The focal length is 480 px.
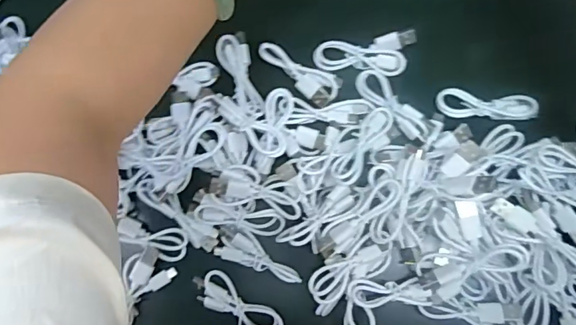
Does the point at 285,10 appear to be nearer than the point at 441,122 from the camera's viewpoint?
No

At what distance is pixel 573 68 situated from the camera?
0.437 meters

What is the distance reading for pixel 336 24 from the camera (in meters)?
0.496

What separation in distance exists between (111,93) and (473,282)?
0.293 metres

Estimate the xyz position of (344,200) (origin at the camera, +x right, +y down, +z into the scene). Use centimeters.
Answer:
(4.1, 2.8, 36.0)

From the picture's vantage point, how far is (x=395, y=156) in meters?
0.366

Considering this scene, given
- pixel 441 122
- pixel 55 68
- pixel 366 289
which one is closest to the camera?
pixel 55 68

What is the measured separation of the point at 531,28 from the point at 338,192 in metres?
0.243

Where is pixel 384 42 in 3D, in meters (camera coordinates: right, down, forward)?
(0.073, -0.093, 0.390)

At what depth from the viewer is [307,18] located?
49.4cm

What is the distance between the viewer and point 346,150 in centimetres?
37.1

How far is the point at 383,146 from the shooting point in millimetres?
381

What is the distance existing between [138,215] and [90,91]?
0.183 m

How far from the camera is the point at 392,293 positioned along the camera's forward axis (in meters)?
0.351

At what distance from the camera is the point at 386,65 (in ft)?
1.291

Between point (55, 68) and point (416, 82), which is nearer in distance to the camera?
point (55, 68)

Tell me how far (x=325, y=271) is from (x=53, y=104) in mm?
223

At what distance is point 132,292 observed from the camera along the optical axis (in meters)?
0.360

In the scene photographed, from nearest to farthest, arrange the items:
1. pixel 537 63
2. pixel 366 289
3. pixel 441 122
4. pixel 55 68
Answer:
1. pixel 55 68
2. pixel 366 289
3. pixel 441 122
4. pixel 537 63

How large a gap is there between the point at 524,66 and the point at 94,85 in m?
0.382

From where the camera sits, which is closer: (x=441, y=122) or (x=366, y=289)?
(x=366, y=289)

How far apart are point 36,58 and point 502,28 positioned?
398 mm

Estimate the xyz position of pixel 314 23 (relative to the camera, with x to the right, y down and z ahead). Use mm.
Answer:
(25, -138, 495)
